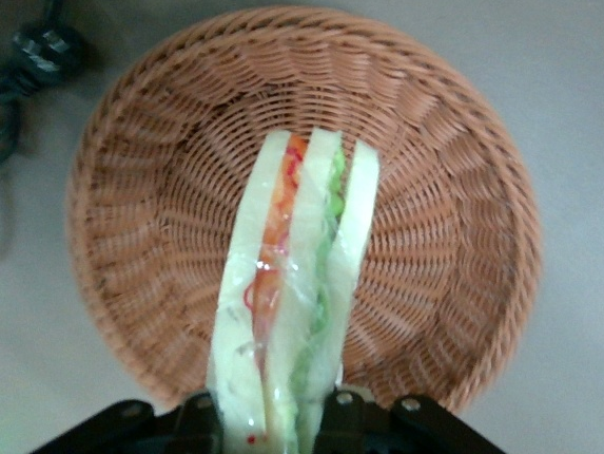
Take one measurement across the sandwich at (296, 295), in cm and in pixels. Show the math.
Physical size ≈ 3.8 cm
Opposite edges: (223, 279), (350, 307)
Apparent size = √((350 − 223)² + (307 − 279)²) = 130 px
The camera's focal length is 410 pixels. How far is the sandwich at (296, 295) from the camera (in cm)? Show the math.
Distance from the camera = focal length × physical size ÷ apparent size = 410 × 3.8 ÷ 130 = 12.0 cm
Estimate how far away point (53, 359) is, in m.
0.356
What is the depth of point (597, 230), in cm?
28.1
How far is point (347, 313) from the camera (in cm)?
12.0
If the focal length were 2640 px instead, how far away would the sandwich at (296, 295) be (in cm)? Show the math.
Distance from the camera = focal length × physical size ÷ apparent size = 2640 × 3.8 ÷ 130 = 77.2 cm
